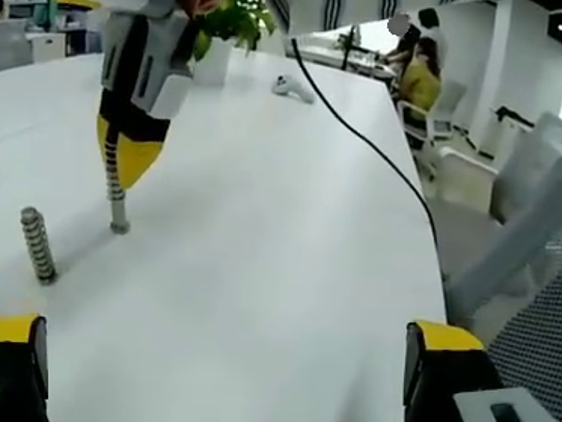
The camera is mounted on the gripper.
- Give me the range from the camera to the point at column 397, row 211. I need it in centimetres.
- 37.3 cm
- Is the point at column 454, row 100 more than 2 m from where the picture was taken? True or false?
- true
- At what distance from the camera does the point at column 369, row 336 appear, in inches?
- 8.2 in
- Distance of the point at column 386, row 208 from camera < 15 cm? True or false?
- false
